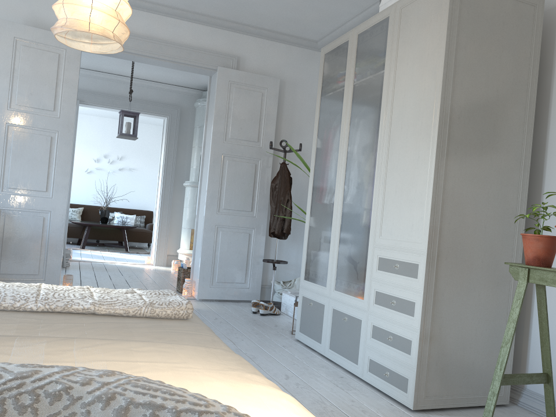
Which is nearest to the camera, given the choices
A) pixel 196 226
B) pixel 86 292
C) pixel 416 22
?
pixel 86 292

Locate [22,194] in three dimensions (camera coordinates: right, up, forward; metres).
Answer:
(-2.22, 0.13, 4.47)

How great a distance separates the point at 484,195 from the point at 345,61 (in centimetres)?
421

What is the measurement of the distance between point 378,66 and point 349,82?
90.4 inches

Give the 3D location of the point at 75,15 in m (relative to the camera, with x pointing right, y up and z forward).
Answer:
(-0.87, 0.83, 2.22)

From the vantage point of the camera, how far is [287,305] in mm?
4804

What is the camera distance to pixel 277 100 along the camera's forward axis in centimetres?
538

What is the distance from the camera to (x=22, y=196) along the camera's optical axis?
4472mm

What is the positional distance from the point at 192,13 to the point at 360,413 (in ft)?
13.4

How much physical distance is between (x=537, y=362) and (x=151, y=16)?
172 inches

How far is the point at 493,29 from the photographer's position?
2631 millimetres

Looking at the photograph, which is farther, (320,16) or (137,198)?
(137,198)

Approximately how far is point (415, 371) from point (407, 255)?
57 cm

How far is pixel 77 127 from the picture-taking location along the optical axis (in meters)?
11.3

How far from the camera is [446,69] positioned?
8.26ft

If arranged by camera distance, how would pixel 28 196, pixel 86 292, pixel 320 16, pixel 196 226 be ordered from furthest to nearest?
pixel 196 226, pixel 320 16, pixel 28 196, pixel 86 292

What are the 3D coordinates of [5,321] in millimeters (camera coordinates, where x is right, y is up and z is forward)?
(-674, -280, 1266)

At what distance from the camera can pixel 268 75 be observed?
5.43 meters

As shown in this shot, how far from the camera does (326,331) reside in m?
3.36

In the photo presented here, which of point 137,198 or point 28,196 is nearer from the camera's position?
point 28,196

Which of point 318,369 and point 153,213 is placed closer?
point 318,369

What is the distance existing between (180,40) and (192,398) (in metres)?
5.12

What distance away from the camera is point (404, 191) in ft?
8.93
